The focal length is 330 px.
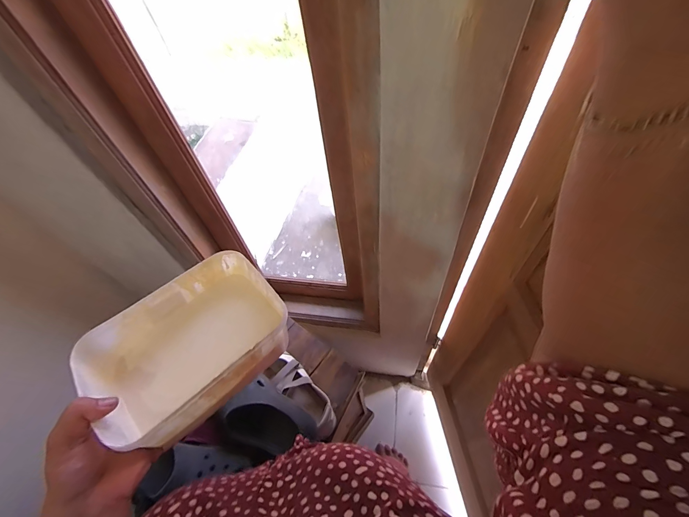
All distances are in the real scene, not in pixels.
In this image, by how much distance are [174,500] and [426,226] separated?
0.455 meters

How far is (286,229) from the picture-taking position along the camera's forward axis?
5.145ft

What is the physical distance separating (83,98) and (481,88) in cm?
53.3

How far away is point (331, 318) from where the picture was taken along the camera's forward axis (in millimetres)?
934

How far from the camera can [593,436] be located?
0.579 feet

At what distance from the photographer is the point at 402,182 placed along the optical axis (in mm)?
447

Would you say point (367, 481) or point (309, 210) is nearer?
point (367, 481)

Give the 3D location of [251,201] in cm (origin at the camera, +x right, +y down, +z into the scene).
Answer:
(-44.9, -27.4, 157.9)

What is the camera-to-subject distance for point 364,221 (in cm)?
56.3

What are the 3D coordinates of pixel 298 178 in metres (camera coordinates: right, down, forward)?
(-0.247, -0.435, 1.762)

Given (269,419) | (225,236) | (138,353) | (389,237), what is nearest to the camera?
(138,353)

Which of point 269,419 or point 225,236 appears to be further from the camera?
point 269,419

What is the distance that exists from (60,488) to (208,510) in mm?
124

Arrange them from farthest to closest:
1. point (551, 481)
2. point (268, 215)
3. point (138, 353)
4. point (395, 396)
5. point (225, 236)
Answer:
point (268, 215) → point (395, 396) → point (225, 236) → point (138, 353) → point (551, 481)

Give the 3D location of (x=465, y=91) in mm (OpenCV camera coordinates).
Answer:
(126, -173, 337)

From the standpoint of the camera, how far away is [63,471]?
0.273 meters

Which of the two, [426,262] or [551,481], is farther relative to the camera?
[426,262]

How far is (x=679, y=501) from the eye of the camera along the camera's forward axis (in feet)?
0.477

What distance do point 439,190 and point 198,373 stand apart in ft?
1.250

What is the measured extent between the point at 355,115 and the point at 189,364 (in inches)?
14.10

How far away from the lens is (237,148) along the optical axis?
123.0 centimetres

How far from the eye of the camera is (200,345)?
38.4cm

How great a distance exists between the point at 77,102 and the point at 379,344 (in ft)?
2.776
